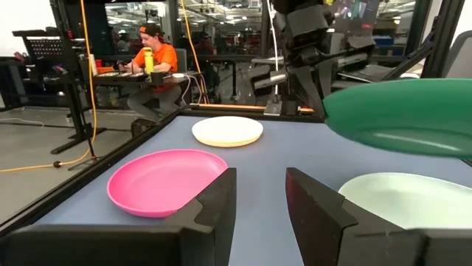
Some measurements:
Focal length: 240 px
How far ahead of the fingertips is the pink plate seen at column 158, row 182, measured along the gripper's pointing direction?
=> 27.0 centimetres
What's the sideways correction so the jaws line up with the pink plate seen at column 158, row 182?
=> 15.2 centimetres to the left
